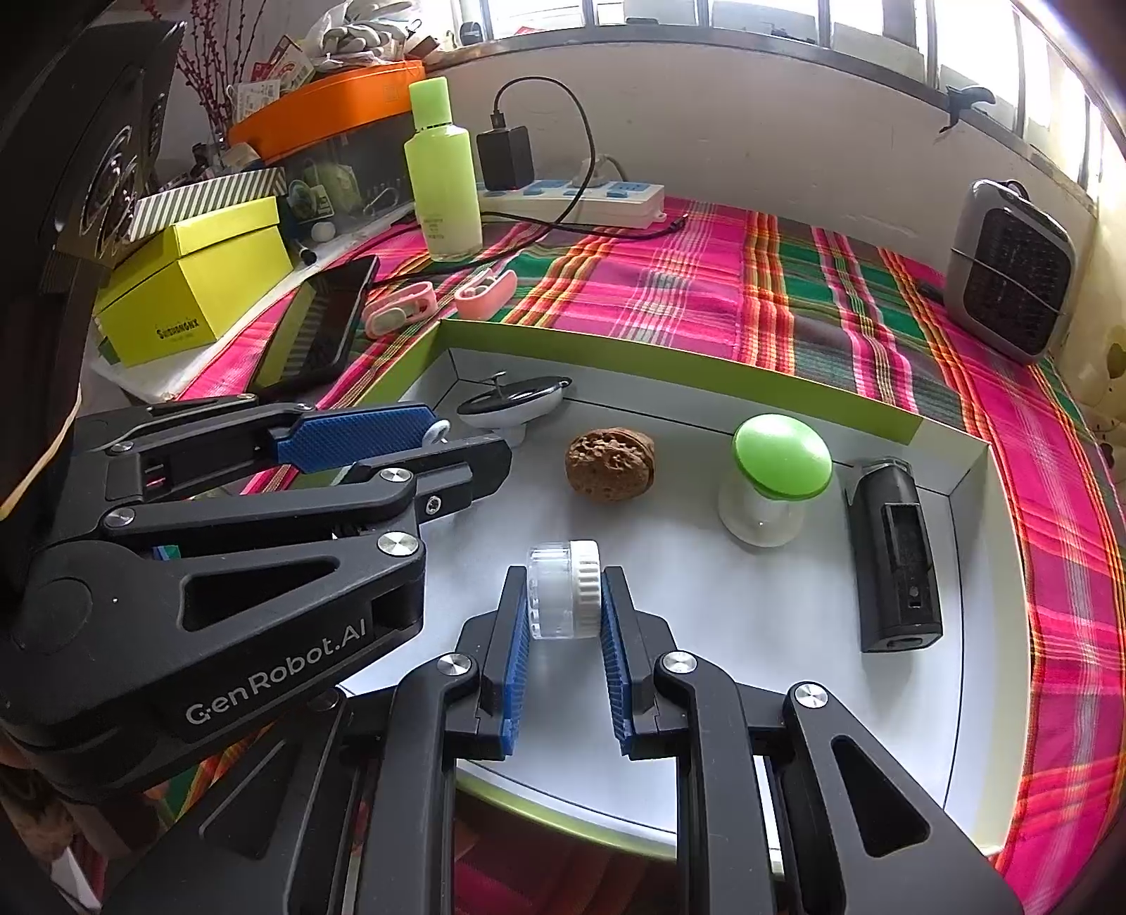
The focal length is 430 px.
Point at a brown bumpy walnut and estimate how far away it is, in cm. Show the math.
Pixel: (611, 465)
Edge pixels: (566, 464), (654, 464)
Size in pixels = 654 - 566 = 88 px
Physical size ≈ 2.8 cm
Depth = focal length × physical size / size in pixels = 430 × 2.8 / 88 = 13.7 cm
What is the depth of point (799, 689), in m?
0.06
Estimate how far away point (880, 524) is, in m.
0.11
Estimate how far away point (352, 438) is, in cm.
12.5
